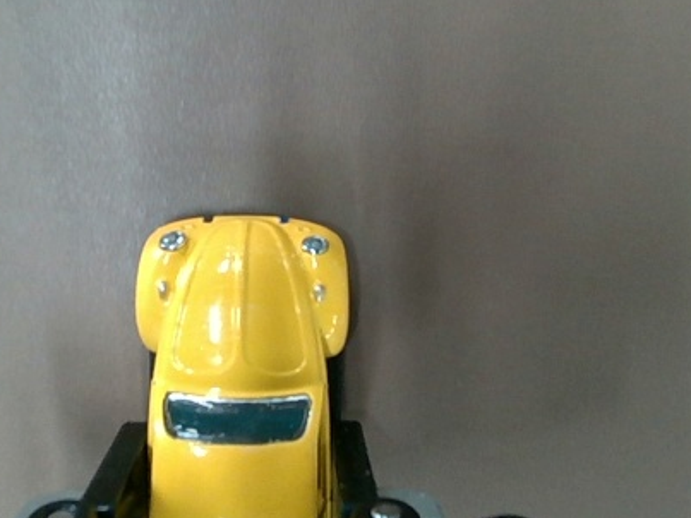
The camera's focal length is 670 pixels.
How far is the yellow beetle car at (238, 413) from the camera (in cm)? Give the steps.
Actual size ≈ 3.7 cm
Edges: (150, 413), (330, 413)
Apparent size = 330 - 150 = 180 px
Depth = focal length · actual size / apparent size = 670 · 3.7 / 180 = 13.8 cm
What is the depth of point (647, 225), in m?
0.159
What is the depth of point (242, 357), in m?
0.131
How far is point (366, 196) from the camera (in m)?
0.159
